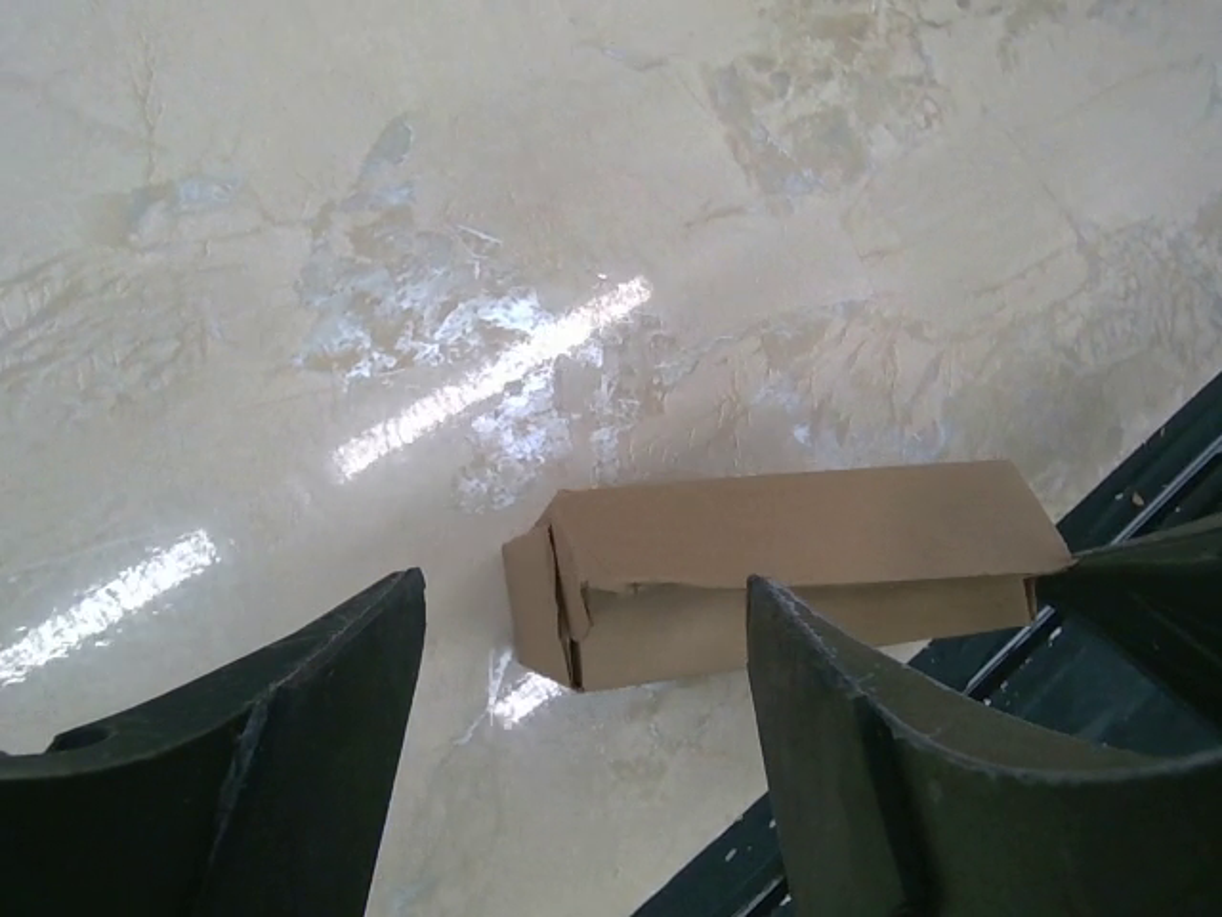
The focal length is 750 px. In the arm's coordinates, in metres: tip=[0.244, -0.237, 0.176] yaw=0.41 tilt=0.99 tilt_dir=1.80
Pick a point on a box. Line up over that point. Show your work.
Box: pixel (625, 581)
Going straight down, the gripper lands at: (490, 573)
Offset right in the picture ≈ 0.024 m
Offset up in the picture ≈ -0.001 m
Picture right, in the arm's axes = (cos(yaw), sin(yaw)) = (cos(0.41), sin(0.41)) = (0.917, 0.399)
Picture up, in the arm's axes = (-sin(yaw), cos(yaw)) = (-0.399, 0.917)
Move = offset right * picture right + offset up * picture up = 0.024 * (0.917, 0.399) + (-0.001) * (-0.399, 0.917) = (0.022, 0.009) m
Target = tip + move = (0.244, -0.237) + (0.022, 0.009) = (0.266, -0.228) m
Distance to move = sqrt(0.022^2 + 0.009^2) = 0.024 m
Lined up before the move (within 0.02 m)? 0.024 >= 0.02, so no
